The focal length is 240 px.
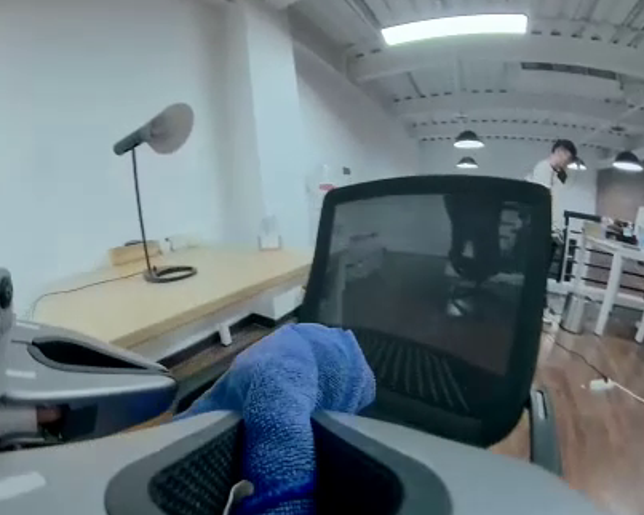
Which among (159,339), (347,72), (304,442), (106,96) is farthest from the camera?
(347,72)

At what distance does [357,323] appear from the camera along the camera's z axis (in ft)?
1.73

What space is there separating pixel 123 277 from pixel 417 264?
0.96 meters

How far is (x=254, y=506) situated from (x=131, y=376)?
0.11 m

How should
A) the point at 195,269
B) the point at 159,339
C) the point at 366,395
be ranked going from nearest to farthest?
1. the point at 366,395
2. the point at 159,339
3. the point at 195,269

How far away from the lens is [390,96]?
4413 millimetres

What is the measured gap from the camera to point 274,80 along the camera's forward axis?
5.445ft

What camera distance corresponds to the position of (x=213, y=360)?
4.656ft

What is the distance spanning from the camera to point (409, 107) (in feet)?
14.66

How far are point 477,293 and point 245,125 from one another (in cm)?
174.7

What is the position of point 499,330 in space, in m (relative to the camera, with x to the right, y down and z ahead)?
(0.314, 0.115, 0.372)

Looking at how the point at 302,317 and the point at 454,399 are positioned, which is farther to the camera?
the point at 302,317

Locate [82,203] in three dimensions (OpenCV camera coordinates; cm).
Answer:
(-119.5, -32.7, 88.2)

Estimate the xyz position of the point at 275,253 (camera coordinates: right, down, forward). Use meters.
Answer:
(-0.188, -0.019, 0.978)

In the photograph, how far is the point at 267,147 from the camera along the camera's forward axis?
1.66m

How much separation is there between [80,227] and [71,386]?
138.1 cm

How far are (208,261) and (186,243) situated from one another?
62.9 centimetres

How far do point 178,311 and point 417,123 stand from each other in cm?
603.5

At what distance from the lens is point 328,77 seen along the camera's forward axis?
9.165 ft

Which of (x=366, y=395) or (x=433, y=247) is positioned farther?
(x=433, y=247)

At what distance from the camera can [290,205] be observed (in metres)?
1.89

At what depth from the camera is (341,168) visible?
3125 millimetres

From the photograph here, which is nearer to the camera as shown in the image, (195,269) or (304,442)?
(304,442)
